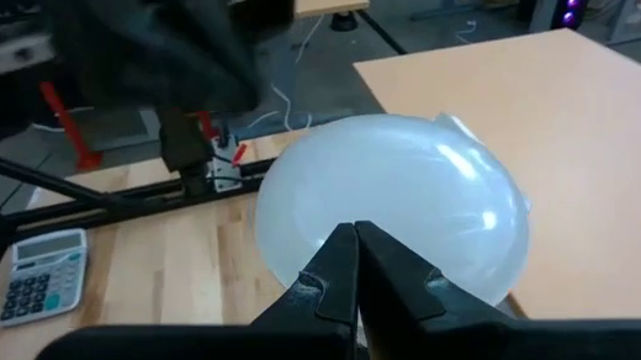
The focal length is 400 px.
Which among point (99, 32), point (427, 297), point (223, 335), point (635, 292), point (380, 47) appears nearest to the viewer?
point (223, 335)

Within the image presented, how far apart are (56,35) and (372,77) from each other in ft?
3.313

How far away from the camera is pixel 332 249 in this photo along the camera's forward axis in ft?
0.287

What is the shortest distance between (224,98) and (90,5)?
0.205ft

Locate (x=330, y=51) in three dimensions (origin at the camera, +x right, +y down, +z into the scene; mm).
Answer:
(80, -981, 3051)

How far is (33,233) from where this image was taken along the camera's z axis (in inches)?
28.96

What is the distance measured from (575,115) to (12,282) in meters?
1.145

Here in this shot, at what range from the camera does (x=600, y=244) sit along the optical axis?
631 millimetres

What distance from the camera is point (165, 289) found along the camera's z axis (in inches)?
25.40

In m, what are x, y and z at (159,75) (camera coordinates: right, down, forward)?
(-0.064, -0.041, 0.160)

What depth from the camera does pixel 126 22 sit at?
158 mm

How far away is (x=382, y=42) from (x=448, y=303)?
10.702ft

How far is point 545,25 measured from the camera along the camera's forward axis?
8.581 ft

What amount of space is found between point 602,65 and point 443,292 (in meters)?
1.284

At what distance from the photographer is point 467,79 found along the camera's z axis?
3.482 feet

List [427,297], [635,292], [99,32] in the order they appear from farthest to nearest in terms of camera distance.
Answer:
1. [635,292]
2. [99,32]
3. [427,297]

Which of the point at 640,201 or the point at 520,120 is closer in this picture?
the point at 640,201

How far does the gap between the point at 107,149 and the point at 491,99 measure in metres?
2.032

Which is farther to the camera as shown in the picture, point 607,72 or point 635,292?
point 607,72

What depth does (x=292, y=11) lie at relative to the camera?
0.250 meters

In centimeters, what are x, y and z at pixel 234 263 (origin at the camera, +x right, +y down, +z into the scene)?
(-14.2, 13.8, 67.3)

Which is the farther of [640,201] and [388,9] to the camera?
[388,9]

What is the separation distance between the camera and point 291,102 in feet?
8.080
